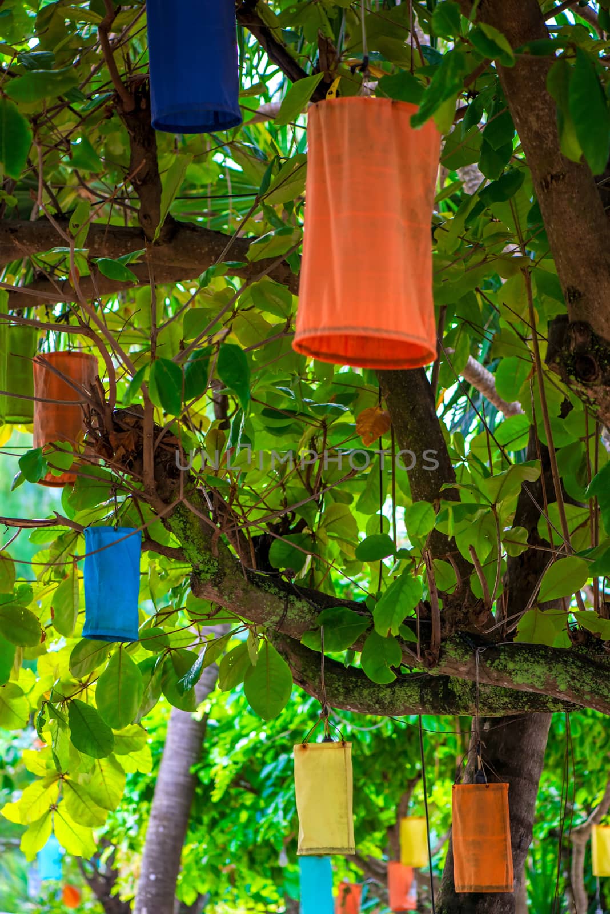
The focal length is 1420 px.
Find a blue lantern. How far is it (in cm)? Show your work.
Pixel: (111, 583)
Opposite edges: (111, 640), (112, 526)
Size in the image = √((112 - 111)² + (640 - 526)²) = 114 px
Actual size ≈ 35.5 cm
Distance from the camera = focal length · actual size / size in the image = 1420 · 35.5 / 114 = 442.2 cm
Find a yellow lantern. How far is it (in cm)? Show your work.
Pixel: (324, 798)
Opposite edges: (321, 742), (327, 853)
Size in the image = √((327 - 321)² + (853 - 742)²) = 111 px
Actual size ≈ 34.5 cm
Distance from the camera = focal length · actual size / size in the image = 1420 · 34.5 / 111 = 441.4 cm
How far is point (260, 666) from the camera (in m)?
4.839
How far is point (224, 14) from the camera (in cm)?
384.0
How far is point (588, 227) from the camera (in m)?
3.620
